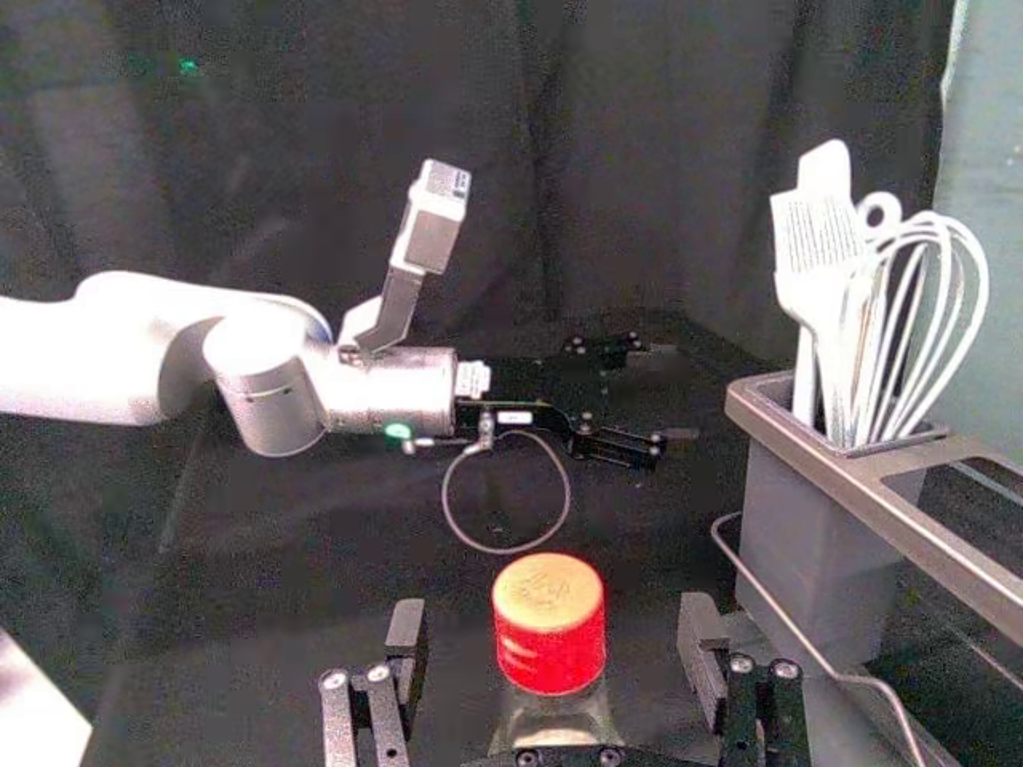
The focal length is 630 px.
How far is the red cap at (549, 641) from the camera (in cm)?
15.6
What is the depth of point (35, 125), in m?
0.645
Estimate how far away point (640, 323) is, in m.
0.842
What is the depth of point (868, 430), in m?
0.245
